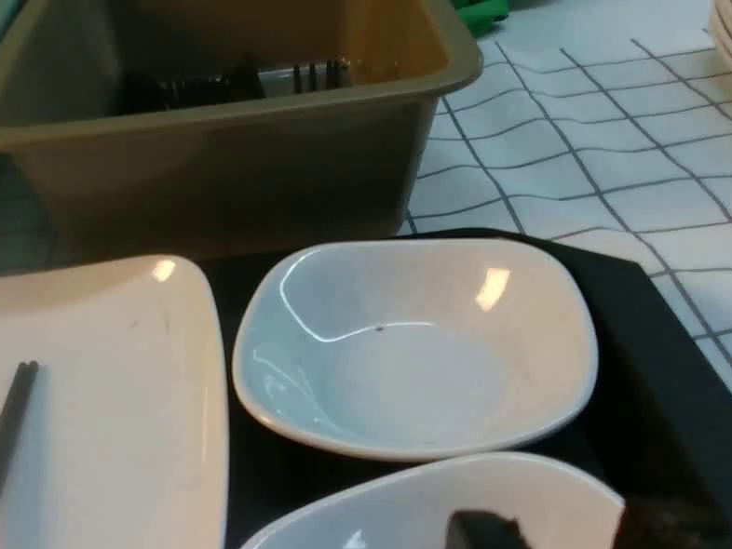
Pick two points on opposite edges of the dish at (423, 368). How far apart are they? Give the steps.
Real span ≈ 13.4 cm
Edges: (232, 354), (596, 347)
Span in pixels = √((596 − 232)² + (354 − 347)²) = 364 px
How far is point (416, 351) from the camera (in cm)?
35.9
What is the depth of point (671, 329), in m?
0.320
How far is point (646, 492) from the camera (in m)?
0.285
